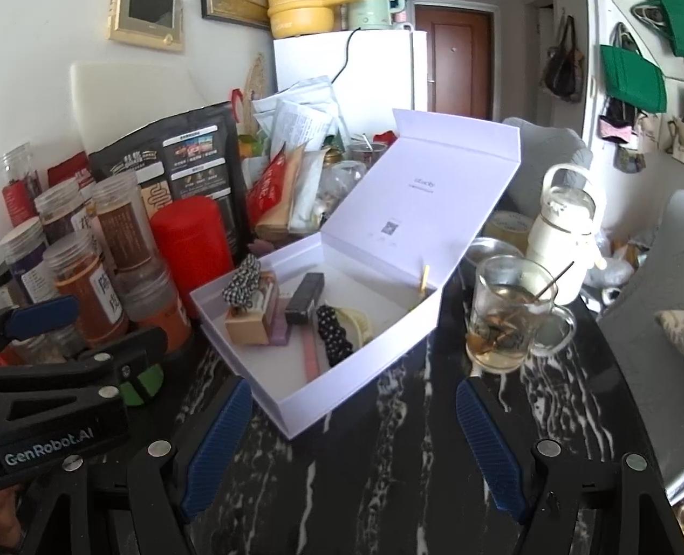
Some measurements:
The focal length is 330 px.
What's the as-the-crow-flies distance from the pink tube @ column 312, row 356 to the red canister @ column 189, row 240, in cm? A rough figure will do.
Around 21 cm.
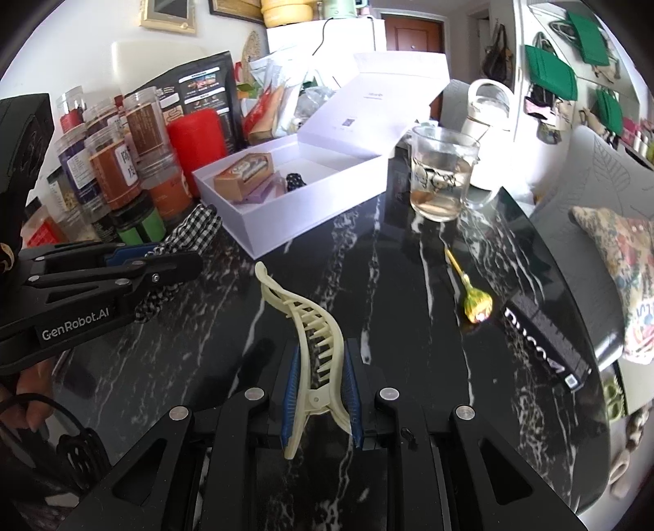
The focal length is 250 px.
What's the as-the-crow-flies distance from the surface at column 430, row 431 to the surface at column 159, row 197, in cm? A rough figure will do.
Around 42 cm.
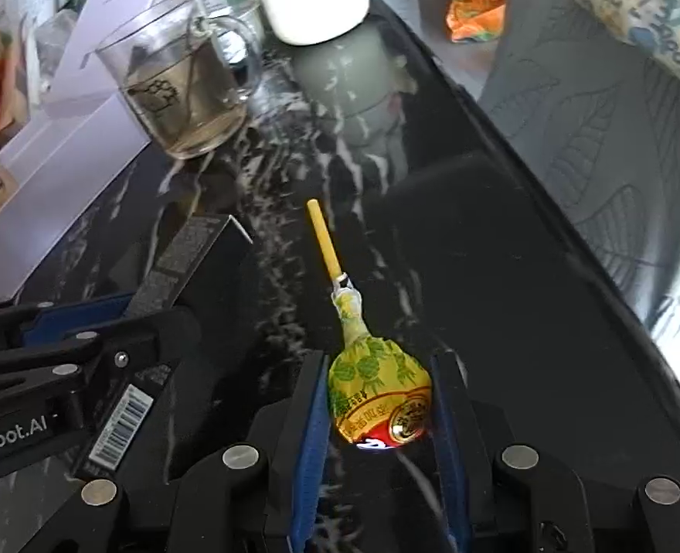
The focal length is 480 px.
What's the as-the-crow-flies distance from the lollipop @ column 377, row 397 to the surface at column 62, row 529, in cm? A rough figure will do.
Around 7 cm.
